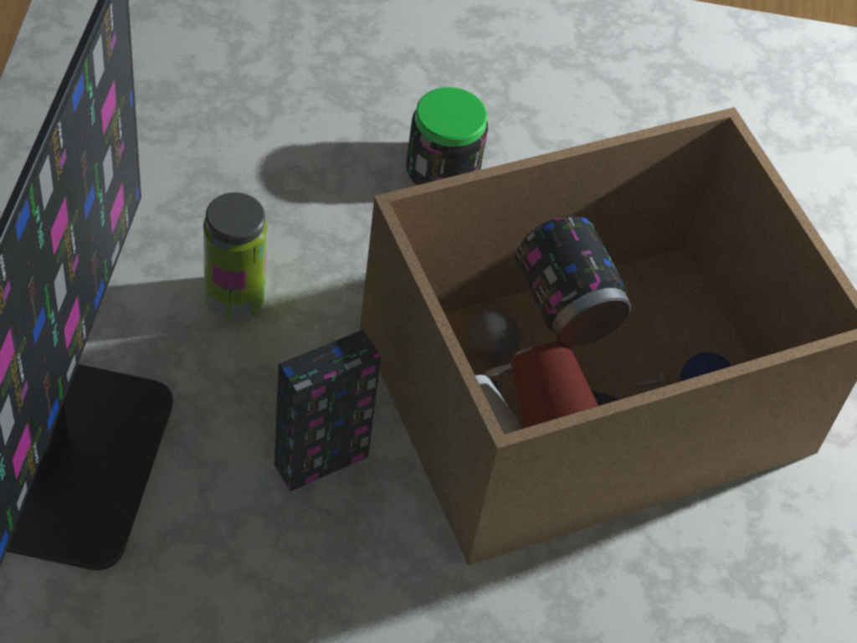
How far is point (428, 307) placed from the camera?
5.046 feet

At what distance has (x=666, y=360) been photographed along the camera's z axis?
1798 millimetres

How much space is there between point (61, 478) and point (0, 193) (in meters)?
0.381

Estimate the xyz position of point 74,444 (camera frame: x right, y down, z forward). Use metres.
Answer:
(-0.351, 0.122, 1.659)

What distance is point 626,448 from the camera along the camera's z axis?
1.558m

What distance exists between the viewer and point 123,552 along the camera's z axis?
1.602 meters

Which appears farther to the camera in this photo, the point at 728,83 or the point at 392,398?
the point at 728,83

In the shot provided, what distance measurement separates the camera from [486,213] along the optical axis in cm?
168.6

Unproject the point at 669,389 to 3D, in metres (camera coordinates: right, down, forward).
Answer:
(0.218, 0.062, 1.510)

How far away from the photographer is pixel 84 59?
140.4cm

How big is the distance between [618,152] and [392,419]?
35.7cm

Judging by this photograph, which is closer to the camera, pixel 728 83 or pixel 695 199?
pixel 695 199

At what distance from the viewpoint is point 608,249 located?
1.832 m

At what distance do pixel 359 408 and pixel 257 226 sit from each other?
21.9 cm

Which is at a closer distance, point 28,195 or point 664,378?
point 28,195

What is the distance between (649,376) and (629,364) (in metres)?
0.025

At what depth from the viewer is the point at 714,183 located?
178.7 centimetres

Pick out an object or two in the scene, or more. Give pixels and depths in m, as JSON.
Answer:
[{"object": "jar", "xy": [234, 255], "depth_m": 1.683}]
